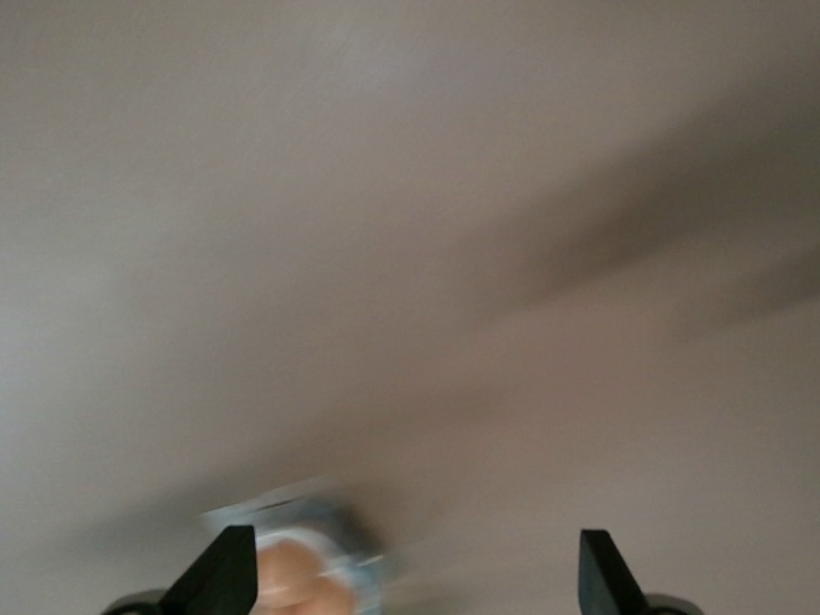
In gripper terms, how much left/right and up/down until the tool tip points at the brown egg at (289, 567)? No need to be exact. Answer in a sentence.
To face the brown egg at (289, 567) head-on, the hand should translate 10 centimeters left and 12 centimeters down.

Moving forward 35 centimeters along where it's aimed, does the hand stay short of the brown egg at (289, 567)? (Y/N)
N

